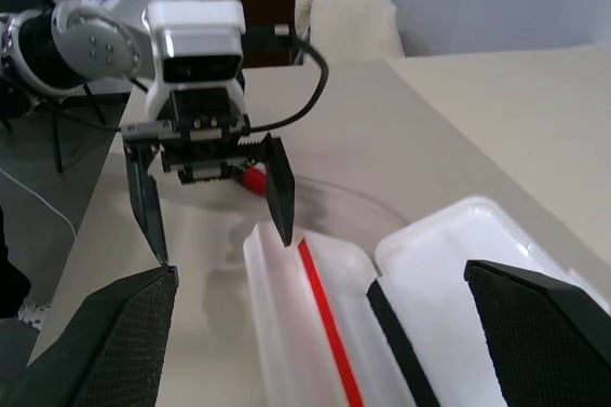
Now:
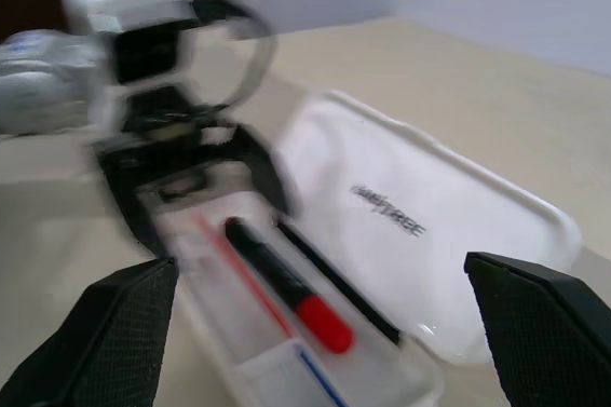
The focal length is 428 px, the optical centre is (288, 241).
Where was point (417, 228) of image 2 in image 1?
hidden
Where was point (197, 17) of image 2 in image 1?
moved
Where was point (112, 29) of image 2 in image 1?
moved
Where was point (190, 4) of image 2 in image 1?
moved
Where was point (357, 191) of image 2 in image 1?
hidden
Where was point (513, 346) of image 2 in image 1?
on the gripper
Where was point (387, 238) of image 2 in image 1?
hidden
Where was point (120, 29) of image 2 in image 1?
moved
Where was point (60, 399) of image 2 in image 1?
on the gripper
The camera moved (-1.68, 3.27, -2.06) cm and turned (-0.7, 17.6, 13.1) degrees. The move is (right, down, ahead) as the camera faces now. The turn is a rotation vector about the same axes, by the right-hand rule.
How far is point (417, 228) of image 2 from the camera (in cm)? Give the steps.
Same point in image 1: hidden, so can't triangulate
Depth by eye ≈ 25.7 cm
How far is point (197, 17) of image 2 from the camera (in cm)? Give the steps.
Same point in image 1: it moved, so can't triangulate
Depth by eye ≈ 20.5 cm
